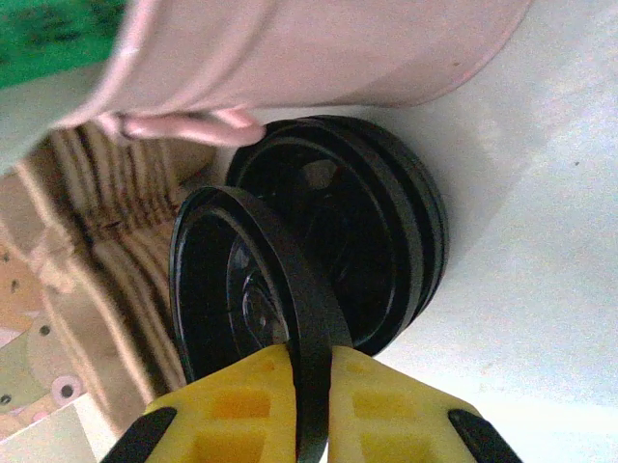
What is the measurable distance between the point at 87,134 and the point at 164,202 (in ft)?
0.145

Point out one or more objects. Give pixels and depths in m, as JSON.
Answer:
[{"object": "black lid", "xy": [253, 318], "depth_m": 0.144}]

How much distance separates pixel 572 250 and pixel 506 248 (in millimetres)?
19

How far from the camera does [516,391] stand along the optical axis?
0.141 m

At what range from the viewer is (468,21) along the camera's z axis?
0.294ft

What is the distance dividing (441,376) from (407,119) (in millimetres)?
108

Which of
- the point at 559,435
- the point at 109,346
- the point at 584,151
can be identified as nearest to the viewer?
the point at 584,151

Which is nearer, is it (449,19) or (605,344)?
(449,19)

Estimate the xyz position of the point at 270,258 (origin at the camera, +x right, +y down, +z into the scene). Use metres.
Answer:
(-0.009, 0.007, 0.095)

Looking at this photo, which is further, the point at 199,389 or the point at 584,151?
the point at 584,151

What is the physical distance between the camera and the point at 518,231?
0.416ft

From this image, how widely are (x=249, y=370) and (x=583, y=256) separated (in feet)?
0.350

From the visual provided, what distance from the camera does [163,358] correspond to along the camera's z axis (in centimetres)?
14.7

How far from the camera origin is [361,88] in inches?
3.66

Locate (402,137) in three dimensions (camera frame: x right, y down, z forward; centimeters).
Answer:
(3.6, -3.6, 14.5)

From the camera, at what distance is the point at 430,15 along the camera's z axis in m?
0.077

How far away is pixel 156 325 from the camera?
0.485ft

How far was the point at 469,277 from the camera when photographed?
142 mm
